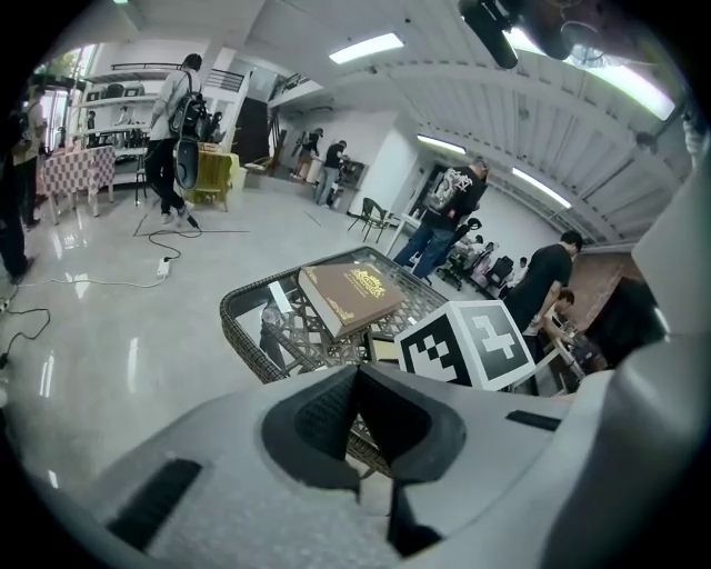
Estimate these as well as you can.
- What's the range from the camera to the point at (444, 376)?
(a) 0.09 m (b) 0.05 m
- a
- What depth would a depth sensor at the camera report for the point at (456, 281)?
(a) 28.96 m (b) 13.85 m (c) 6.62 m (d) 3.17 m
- d
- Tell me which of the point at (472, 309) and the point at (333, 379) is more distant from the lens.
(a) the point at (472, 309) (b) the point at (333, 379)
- a
